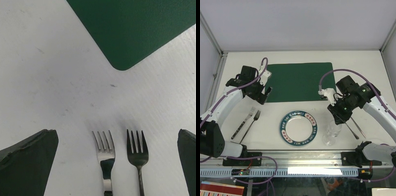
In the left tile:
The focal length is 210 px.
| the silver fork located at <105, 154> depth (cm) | 27 |
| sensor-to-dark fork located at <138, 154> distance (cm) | 26 |
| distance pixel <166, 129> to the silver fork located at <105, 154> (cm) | 8 |
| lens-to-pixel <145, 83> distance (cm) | 24 |
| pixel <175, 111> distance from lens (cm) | 24 |
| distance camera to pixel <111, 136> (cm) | 26 |
